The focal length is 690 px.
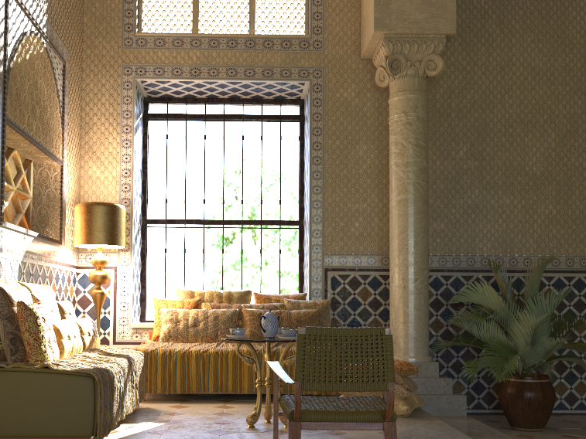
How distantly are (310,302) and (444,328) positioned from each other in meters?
2.26

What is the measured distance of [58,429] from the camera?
19.5ft

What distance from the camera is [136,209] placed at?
11.2 m

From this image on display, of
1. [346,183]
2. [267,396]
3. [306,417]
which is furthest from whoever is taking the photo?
[346,183]

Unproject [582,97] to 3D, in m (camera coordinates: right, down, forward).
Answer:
(4.70, -1.96, 11.60)

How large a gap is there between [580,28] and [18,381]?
10255 mm

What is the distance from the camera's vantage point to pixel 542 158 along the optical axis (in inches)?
450

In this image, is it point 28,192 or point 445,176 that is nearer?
point 28,192

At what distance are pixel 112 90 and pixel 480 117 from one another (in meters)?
5.95

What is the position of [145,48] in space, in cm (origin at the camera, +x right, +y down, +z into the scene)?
(-239, -276, 1118)

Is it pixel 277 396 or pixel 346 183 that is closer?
pixel 277 396

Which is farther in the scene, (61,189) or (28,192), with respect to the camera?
(61,189)

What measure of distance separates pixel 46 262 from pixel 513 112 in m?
7.66

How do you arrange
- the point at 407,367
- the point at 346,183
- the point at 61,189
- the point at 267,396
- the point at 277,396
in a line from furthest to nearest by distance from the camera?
1. the point at 346,183
2. the point at 61,189
3. the point at 407,367
4. the point at 267,396
5. the point at 277,396

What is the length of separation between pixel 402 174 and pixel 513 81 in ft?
9.17

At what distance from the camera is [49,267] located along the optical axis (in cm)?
906

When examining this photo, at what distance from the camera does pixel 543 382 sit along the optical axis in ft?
30.9

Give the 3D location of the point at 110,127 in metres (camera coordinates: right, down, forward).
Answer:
(-2.93, -1.48, 10.98)

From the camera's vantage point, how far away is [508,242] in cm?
1122

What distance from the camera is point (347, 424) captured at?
179 inches

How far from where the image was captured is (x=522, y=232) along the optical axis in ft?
36.9

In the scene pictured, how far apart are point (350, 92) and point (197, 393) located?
212 inches

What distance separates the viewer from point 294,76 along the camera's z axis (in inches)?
445
